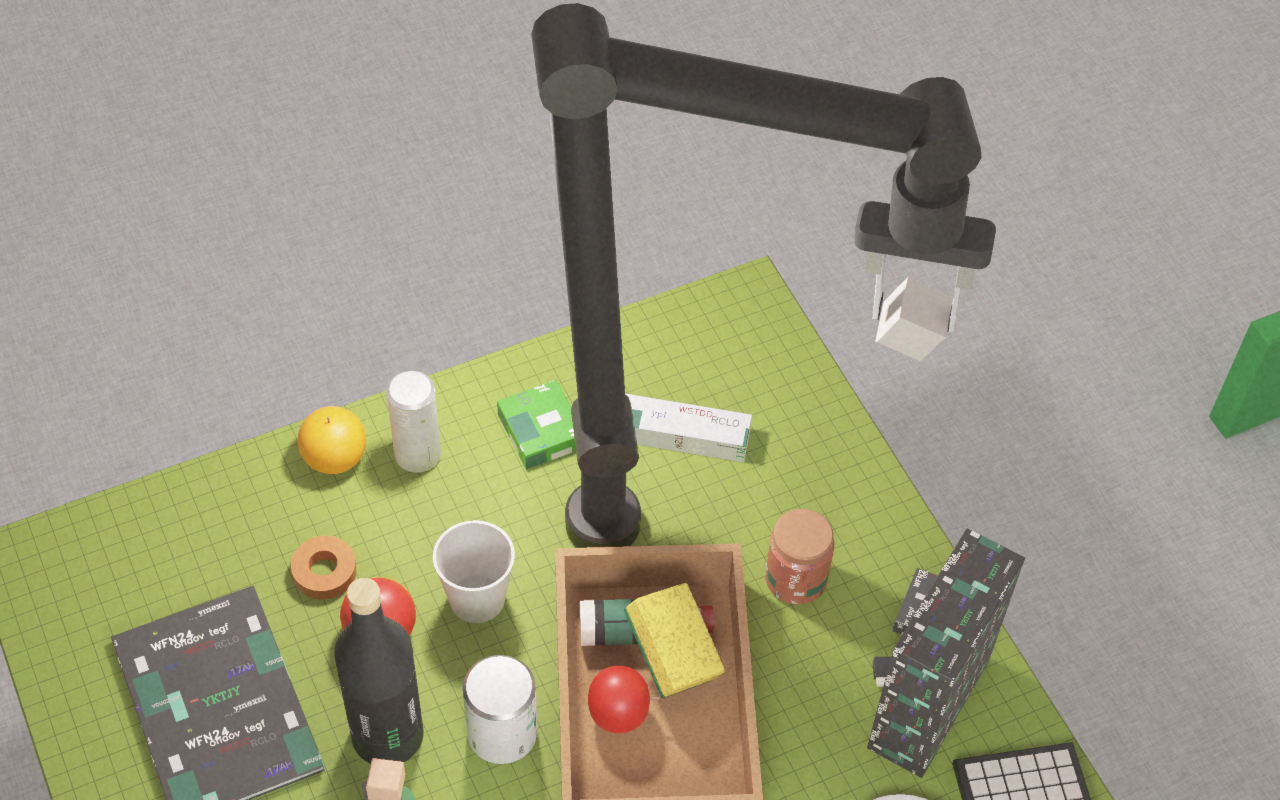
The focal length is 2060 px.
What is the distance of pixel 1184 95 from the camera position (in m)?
3.66

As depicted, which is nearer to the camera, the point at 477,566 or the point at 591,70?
the point at 591,70

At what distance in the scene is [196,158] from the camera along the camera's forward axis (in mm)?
3514

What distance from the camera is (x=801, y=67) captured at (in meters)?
3.67

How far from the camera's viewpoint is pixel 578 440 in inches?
84.46

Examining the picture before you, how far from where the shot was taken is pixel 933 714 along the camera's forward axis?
6.692 ft

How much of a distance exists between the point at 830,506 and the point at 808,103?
69.8 centimetres

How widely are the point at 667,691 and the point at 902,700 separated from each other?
0.812 feet

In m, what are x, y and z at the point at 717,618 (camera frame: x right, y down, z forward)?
(0.085, 0.239, 2.252)

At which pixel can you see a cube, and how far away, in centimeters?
(385, 780), 196.9 centimeters

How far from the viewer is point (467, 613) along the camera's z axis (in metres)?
2.22

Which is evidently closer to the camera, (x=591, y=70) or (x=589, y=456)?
(x=591, y=70)

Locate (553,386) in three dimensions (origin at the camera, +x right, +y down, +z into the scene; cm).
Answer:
(-10.0, -1.6, 239.2)

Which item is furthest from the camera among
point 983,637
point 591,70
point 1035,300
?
point 1035,300

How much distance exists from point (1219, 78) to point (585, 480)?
194.7 centimetres

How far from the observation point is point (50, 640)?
221.9 cm

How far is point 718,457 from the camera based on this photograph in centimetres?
237.4

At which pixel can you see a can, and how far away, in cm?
(414, 421), 226.4 cm

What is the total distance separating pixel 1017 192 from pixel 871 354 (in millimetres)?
442
